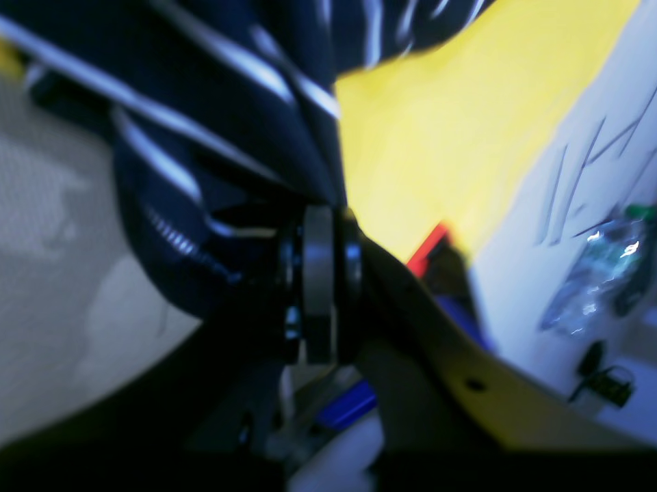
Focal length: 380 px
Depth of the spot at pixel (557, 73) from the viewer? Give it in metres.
Estimated at 0.298 metres.
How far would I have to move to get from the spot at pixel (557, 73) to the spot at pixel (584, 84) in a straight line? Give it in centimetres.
Roughly 6.0 centimetres.
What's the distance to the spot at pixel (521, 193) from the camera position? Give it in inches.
I'd say 14.0 inches.
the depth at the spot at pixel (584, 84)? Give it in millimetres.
336 millimetres or so.
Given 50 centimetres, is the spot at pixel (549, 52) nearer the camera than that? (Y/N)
Y
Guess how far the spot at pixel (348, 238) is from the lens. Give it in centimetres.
Depth: 9.6 centimetres.
